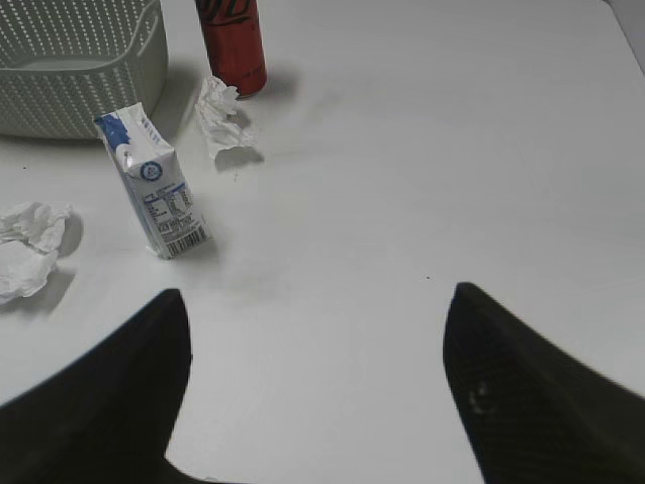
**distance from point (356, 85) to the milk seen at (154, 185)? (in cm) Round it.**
27 cm.

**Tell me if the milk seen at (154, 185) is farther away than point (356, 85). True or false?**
False.

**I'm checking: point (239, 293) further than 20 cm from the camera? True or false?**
True.

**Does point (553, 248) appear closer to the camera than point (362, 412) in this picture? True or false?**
False.

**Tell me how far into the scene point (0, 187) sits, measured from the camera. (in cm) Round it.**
47 cm.

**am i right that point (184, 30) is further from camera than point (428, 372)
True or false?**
True.

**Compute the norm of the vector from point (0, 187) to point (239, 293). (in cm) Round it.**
26 cm.

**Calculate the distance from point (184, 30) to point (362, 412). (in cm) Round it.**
49 cm.

